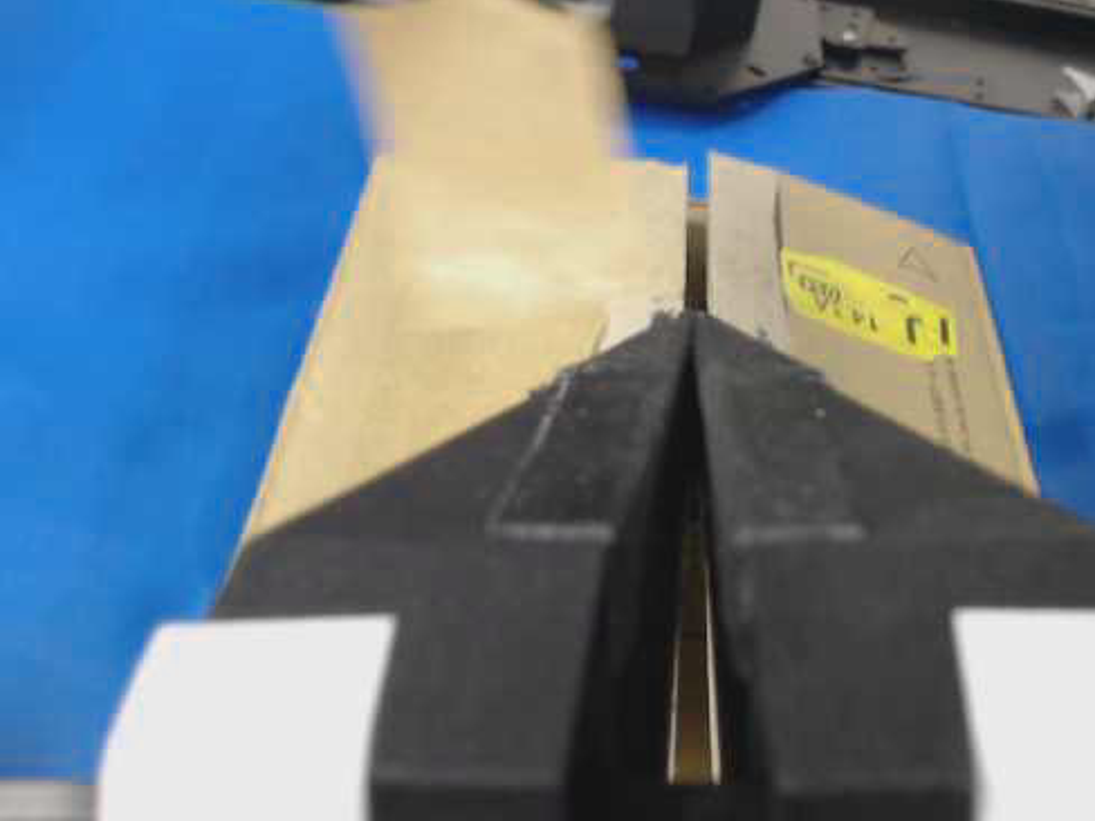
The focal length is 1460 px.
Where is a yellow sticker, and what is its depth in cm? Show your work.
Position in the image: (831, 292)
Edges: (783, 272), (954, 345)
Size in pixels = sqrt((954 - 783)^2 + (345 - 272)^2) = 186 px
True size: about 5.9 cm
Distance from the camera = focal length * true size / size in pixels = 1460 * 5.9 / 186 = 46.3 cm
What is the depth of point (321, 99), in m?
0.714
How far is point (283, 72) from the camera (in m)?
0.728
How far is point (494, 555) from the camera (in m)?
0.094
